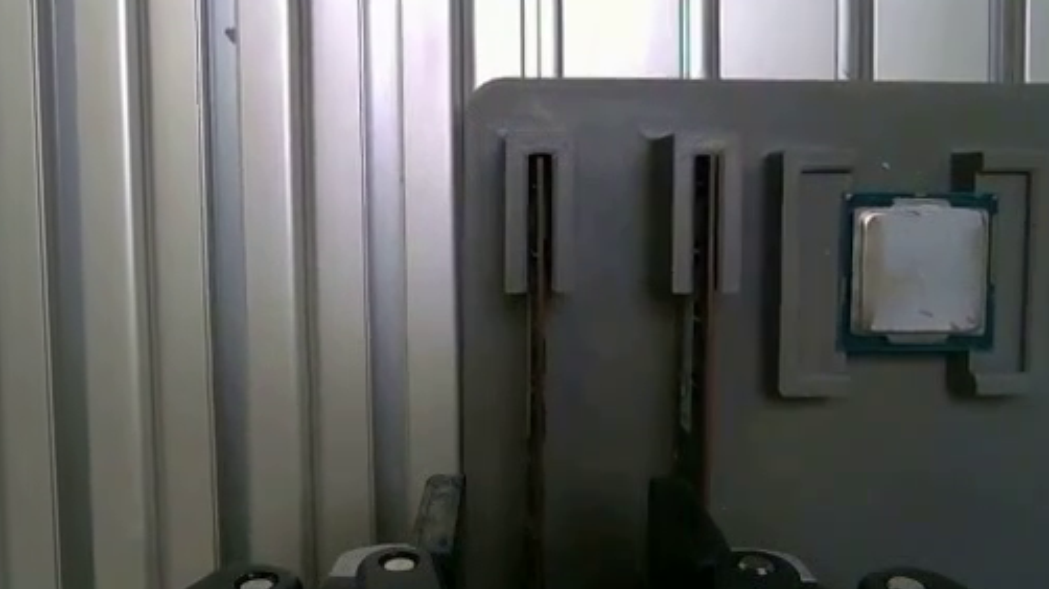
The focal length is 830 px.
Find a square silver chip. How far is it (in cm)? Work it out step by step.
Location: (920, 249)
Edges: (920, 199), (920, 341)
Span in pixels = 341 - 199 = 142 px
True span ~ 3.3 cm
Depth = focal length * true span / span in pixels = 830 * 3.3 / 142 = 19.3 cm
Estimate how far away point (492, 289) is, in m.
0.200
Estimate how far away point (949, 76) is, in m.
0.205
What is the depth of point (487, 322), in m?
0.200
